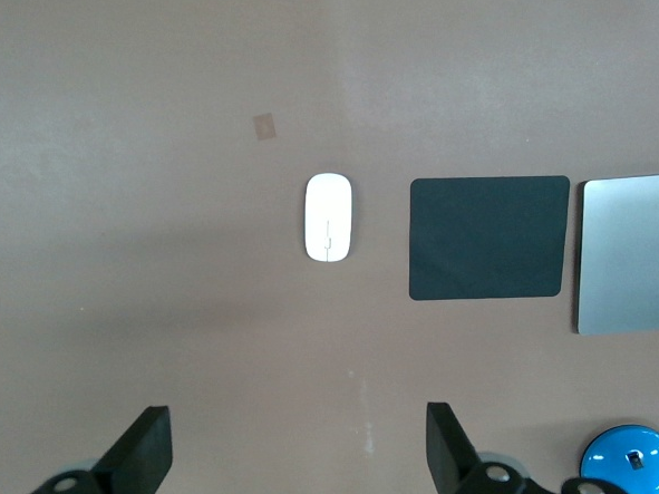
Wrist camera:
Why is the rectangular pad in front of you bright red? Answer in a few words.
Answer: It isn't red; it's dark green-grey.
the depth at the mouse located at 328,218?
Answer: 542mm
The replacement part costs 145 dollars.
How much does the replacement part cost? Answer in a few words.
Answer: 145 dollars
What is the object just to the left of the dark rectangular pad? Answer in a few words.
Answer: A computer mouse
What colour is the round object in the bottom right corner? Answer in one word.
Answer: Blue
How far from the camera would you say the spot at 181,30 is?
Answer: 511mm
